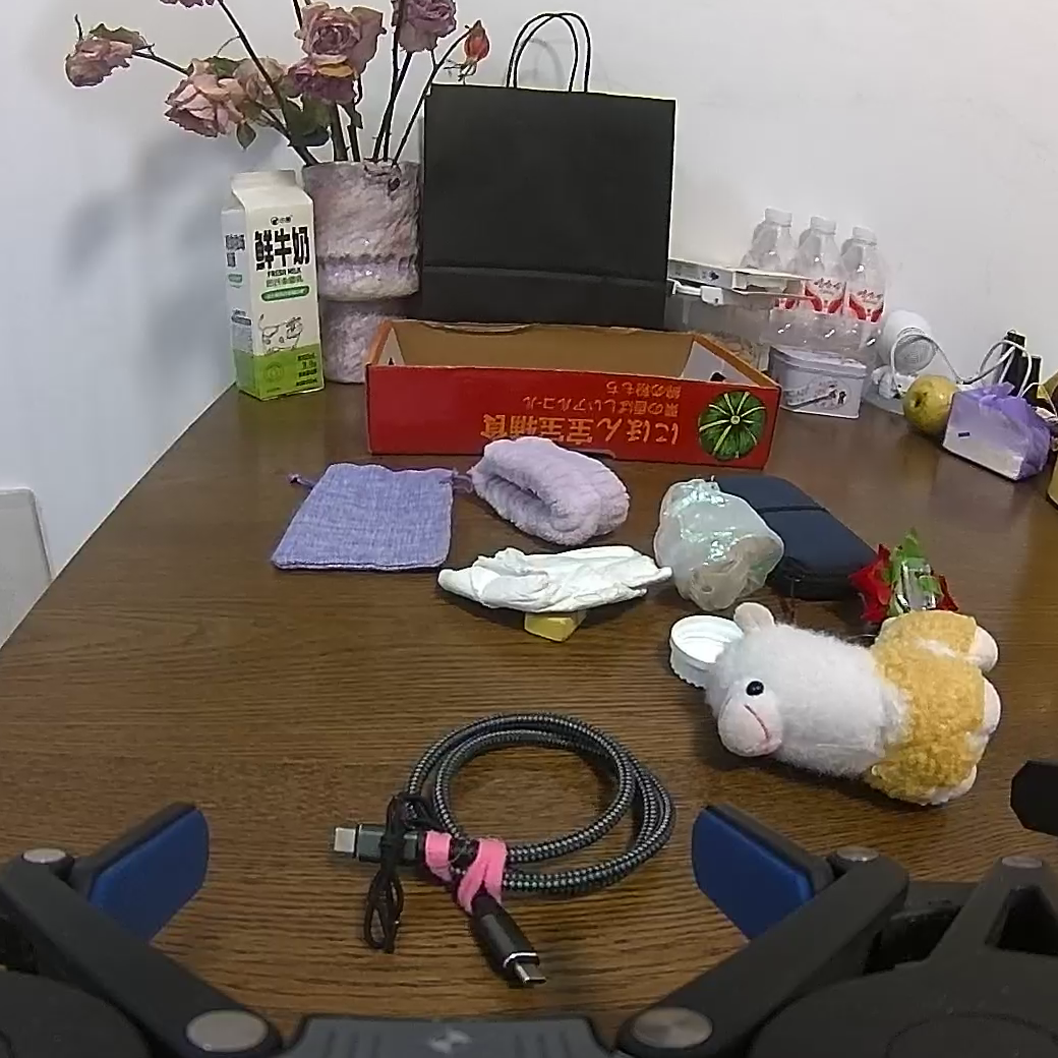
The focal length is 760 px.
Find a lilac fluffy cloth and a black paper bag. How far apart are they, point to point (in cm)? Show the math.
Lilac fluffy cloth: at (553, 490), depth ~ 41.6 cm
Black paper bag: at (548, 206), depth ~ 67.0 cm
Gap in the image plane ~ 34.3 cm
Depth gap = 67.0 - 41.6 = 25.4 cm
Distance = sqrt(gap in the image plane**2 + depth gap**2) = sqrt(34.3**2 + 25.4**2) = 42.7 cm
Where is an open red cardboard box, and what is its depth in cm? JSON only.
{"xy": [569, 419], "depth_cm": 55.3}
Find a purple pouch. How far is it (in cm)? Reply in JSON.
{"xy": [367, 531], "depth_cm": 44.4}
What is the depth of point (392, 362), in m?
0.656
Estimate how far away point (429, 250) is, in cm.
69.8
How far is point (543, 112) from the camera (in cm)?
62.2
